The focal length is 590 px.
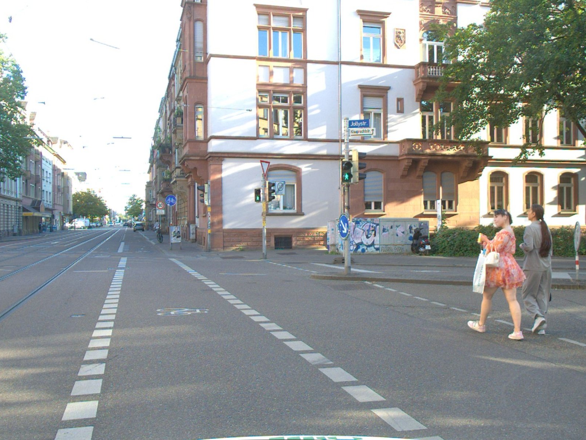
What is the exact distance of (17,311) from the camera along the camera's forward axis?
1052 centimetres

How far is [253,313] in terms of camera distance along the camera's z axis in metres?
9.87

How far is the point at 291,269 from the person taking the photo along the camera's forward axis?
19.7 m

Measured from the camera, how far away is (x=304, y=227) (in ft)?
104

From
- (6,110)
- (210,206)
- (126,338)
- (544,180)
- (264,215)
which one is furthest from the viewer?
(6,110)

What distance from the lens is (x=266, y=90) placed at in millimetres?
31408

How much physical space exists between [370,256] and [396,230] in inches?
99.2

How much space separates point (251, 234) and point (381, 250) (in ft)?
22.9

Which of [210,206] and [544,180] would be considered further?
[544,180]

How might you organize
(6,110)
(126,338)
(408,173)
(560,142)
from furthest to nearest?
(6,110) → (560,142) → (408,173) → (126,338)

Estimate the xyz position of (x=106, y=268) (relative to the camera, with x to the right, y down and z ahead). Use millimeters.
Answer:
(-6204, 1547, 19593)

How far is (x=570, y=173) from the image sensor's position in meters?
36.6

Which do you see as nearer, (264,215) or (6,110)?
(264,215)

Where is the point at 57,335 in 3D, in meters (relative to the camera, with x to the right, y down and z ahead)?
(-3.19, 1.49, 7.97)

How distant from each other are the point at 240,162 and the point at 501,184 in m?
15.8

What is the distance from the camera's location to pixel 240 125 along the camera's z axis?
30927 mm

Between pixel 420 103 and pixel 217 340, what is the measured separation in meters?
28.4

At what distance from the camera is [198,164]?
3192 cm

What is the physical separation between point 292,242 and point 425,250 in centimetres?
781

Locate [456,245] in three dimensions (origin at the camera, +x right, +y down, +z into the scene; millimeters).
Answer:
(7201, 1062, 26197)

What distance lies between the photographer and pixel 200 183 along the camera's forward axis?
34.4 metres

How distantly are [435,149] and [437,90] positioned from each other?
3474mm

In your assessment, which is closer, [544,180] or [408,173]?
[408,173]
